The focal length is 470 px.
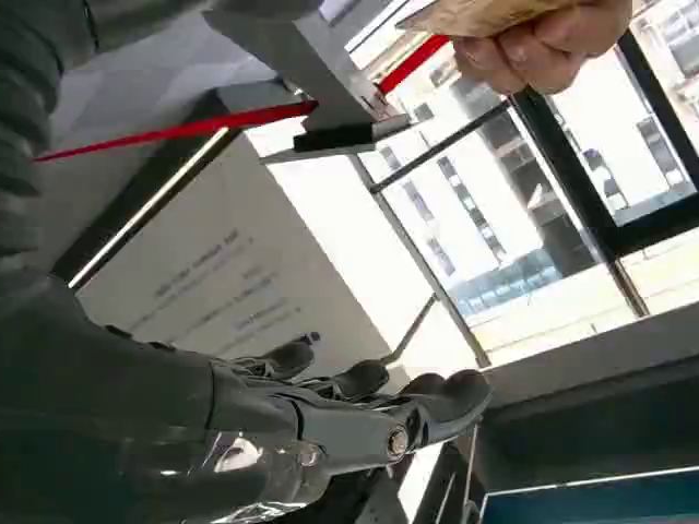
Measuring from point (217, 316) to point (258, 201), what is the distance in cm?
94.7

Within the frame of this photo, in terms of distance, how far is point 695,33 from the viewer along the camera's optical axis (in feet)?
10.03

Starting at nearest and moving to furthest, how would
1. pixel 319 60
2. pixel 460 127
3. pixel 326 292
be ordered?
pixel 319 60 < pixel 326 292 < pixel 460 127

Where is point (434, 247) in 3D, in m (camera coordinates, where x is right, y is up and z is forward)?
(0.800, 0.139, 4.442)

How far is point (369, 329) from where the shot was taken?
10.420ft

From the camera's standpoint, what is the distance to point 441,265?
175.42 inches

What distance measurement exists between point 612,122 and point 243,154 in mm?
2707

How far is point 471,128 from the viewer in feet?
13.20

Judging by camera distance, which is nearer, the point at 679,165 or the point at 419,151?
the point at 679,165

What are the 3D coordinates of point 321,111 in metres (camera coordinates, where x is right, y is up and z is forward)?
(-0.071, 0.389, 1.227)

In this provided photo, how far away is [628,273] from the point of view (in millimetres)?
3710

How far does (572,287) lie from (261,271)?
2634 millimetres

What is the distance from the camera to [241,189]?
129.10 inches

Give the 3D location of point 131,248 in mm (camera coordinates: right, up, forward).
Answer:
(-1689, 106, 3701)

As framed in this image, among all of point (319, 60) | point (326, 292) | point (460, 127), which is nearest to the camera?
point (319, 60)

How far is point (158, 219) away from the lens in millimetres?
3555

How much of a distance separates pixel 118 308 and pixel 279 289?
4.917ft

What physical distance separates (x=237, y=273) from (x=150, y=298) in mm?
848

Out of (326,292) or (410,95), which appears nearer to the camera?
(326,292)

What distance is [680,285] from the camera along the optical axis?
11.743ft

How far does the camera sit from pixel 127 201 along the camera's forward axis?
360.0 centimetres

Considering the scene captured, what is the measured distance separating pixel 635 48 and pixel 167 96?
10.451ft
